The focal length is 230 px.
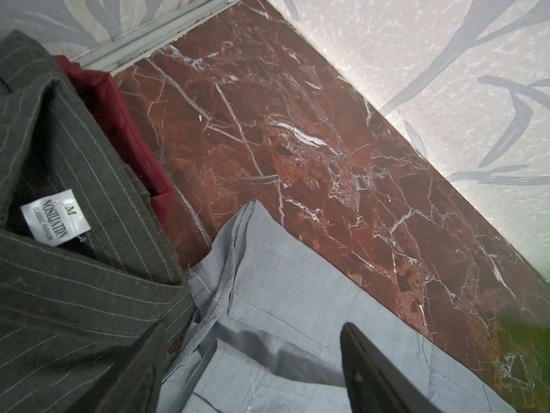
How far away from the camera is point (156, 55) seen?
0.29 meters

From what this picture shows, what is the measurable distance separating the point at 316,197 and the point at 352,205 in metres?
0.07

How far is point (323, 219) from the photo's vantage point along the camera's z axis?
33.2 cm

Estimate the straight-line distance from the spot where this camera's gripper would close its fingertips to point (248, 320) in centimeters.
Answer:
14.4

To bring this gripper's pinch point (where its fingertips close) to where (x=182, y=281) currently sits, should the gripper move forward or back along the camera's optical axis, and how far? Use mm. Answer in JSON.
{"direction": "forward", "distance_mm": 59}

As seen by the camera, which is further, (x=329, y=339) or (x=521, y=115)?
(x=521, y=115)

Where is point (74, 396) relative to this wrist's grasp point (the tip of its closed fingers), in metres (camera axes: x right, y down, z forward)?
(-0.101, 0.048, 0.025)

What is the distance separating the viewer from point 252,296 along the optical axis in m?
0.24

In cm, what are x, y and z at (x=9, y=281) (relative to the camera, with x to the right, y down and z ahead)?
(-13.9, 3.7, 10.9)

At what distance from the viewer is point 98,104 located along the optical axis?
0.21m

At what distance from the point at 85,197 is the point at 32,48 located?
120mm

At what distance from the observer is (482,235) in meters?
0.51

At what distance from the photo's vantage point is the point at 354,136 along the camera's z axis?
42.0 cm

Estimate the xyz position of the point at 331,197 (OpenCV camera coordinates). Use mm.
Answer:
(81, -13, 351)

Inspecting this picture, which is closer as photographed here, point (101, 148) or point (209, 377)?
point (101, 148)

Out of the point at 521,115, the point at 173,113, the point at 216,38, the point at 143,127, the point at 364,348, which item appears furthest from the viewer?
the point at 521,115

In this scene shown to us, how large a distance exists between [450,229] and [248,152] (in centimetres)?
40.7

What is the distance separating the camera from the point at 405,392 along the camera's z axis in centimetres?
6.4

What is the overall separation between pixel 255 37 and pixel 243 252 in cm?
33.8

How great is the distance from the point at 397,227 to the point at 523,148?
280 millimetres

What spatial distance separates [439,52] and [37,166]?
1.822 feet

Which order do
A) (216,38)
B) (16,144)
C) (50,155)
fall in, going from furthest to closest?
(216,38) > (50,155) > (16,144)

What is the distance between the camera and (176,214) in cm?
24.0

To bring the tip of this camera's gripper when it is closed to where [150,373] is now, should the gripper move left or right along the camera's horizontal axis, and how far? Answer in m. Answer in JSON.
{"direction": "left", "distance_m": 0.034}

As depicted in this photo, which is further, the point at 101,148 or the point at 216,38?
the point at 216,38

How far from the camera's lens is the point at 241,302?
226 mm

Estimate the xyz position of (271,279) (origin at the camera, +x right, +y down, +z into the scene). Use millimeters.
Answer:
(-5, 74, 255)
